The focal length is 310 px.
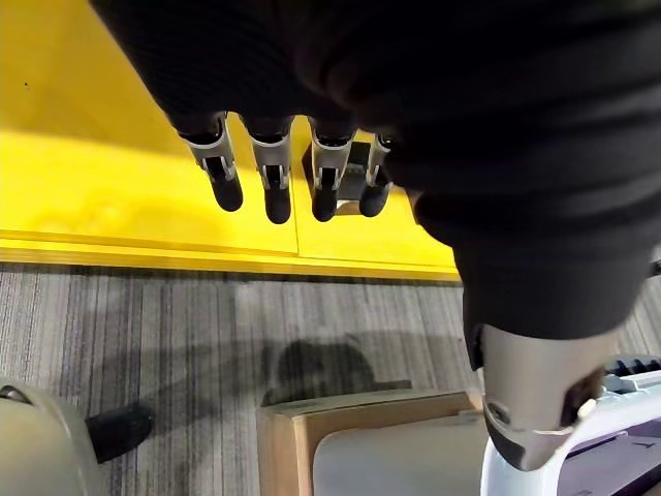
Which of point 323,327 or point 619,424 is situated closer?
point 619,424

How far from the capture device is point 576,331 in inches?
2.63

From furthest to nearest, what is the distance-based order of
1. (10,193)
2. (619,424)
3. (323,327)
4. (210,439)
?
1. (323,327)
2. (210,439)
3. (10,193)
4. (619,424)

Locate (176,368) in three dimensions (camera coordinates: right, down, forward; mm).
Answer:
(-268, 182, 517)

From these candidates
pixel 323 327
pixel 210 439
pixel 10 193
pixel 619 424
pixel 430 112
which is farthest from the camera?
pixel 323 327

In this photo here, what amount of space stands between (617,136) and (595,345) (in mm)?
45

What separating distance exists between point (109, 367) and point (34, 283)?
17.2 cm

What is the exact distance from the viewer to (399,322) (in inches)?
28.00

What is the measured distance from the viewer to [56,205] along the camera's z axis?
0.345 meters

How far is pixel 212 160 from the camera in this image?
5.21 inches

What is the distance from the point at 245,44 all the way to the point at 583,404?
114mm

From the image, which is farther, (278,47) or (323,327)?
(323,327)

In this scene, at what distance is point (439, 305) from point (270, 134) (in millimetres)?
727

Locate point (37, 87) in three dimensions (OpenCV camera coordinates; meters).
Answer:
(-0.364, -0.207, 0.372)

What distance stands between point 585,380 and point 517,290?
0.095 ft

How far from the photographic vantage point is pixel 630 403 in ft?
0.468

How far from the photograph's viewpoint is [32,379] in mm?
440

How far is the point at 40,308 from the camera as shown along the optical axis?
0.471 metres

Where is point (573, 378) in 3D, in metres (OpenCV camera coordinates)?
(0.055, 0.028, 0.073)

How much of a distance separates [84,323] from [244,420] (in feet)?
0.968

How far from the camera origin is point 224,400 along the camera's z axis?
52.8 cm

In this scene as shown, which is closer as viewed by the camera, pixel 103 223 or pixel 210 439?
pixel 103 223

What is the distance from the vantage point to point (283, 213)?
0.181 meters
